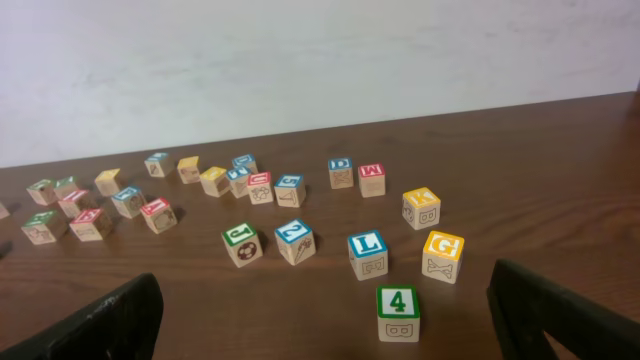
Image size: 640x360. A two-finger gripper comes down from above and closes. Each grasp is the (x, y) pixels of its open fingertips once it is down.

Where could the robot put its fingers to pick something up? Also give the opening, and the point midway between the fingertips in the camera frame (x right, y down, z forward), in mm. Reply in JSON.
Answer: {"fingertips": [[220, 262], [266, 239]], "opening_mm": 53, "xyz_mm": [-78, 78, 349]}

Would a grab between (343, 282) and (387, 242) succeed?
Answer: Yes

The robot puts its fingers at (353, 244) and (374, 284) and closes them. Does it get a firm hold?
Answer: Yes

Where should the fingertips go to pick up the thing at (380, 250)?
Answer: [[341, 268], [393, 255]]

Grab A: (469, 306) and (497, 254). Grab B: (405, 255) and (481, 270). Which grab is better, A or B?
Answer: B

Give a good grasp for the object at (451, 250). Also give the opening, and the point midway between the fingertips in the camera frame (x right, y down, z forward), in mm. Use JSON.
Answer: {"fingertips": [[414, 255], [472, 271]], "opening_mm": 52, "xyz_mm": [116, 79, 300]}

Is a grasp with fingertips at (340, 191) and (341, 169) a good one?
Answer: Yes

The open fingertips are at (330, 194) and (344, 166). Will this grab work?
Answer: Yes

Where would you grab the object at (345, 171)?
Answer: [[317, 184], [363, 172]]

